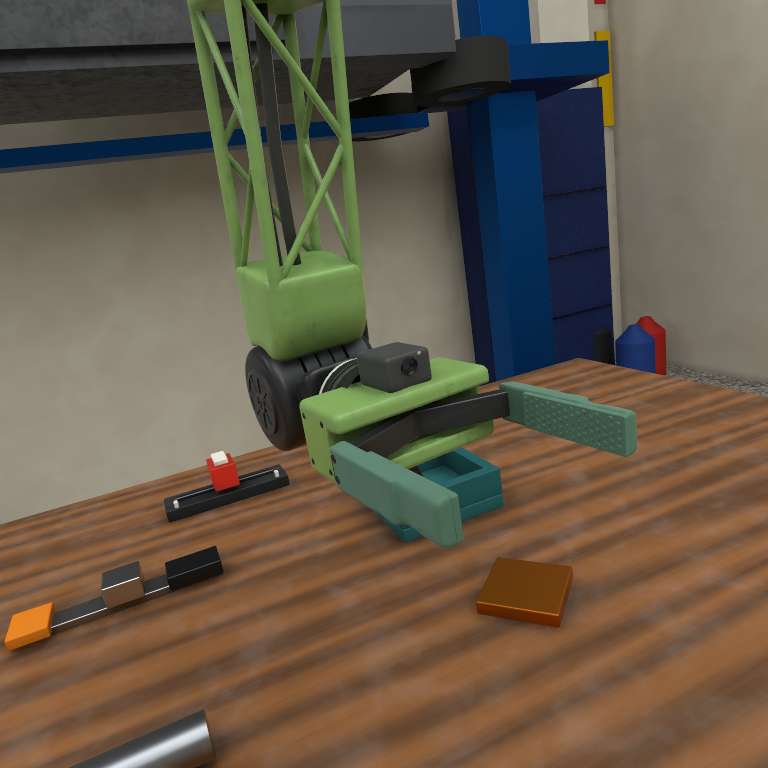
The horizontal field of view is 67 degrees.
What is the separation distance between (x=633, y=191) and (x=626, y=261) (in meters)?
0.455

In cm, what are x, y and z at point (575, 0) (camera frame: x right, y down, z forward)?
(108.6, -217.4, 329.4)

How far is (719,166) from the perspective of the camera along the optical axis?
10.455 ft

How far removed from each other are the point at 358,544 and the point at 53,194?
262.1 centimetres

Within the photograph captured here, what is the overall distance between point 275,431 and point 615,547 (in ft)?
1.282

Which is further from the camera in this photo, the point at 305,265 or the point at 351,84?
the point at 351,84

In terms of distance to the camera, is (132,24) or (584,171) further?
(584,171)

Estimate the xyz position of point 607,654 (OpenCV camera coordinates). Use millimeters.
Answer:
(182, 220, 473)

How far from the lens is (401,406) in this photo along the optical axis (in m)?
0.335

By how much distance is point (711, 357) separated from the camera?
352.2 centimetres

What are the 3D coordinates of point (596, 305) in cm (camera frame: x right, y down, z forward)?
(136.5, -50.4, 373.3)

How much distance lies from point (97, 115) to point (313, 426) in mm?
2611

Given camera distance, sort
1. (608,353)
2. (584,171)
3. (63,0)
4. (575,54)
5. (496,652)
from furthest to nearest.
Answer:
1. (608,353)
2. (584,171)
3. (575,54)
4. (63,0)
5. (496,652)

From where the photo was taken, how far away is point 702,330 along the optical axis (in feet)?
11.593

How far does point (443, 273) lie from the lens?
347.2cm

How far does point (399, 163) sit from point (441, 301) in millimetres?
820

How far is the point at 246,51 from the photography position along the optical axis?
1.099 ft

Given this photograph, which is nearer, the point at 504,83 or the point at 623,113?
the point at 504,83

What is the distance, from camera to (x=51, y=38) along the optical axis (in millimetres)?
1443

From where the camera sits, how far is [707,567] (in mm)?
558

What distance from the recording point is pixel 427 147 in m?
3.283

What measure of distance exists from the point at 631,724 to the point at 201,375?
2.855m

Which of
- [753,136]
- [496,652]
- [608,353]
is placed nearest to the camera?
[496,652]
